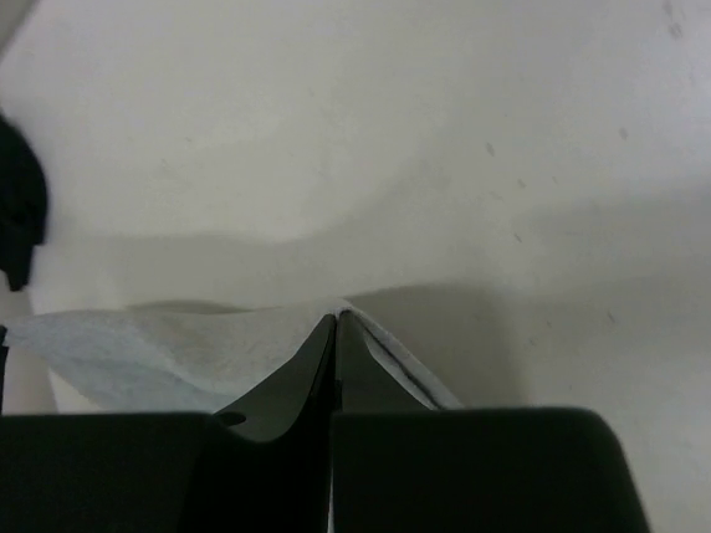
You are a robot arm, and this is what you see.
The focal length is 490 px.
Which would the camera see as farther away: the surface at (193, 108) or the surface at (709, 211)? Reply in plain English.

The surface at (193, 108) is the farther one.

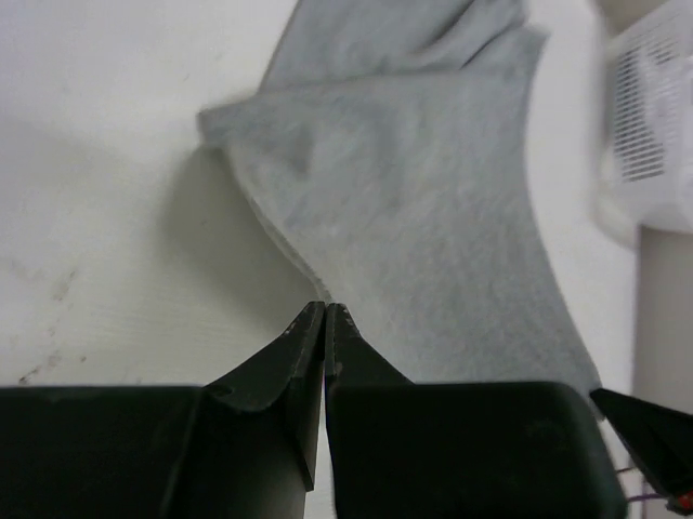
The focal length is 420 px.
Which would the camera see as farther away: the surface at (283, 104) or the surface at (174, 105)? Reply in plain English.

The surface at (283, 104) is the farther one.

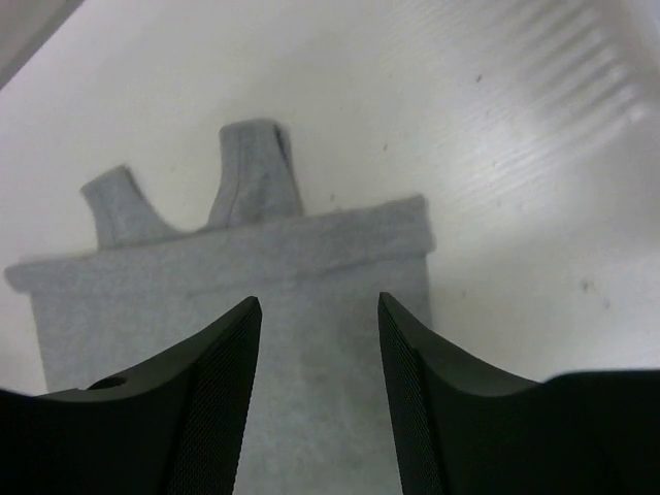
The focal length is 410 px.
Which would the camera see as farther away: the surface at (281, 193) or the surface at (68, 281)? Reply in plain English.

The surface at (68, 281) is the farther one.

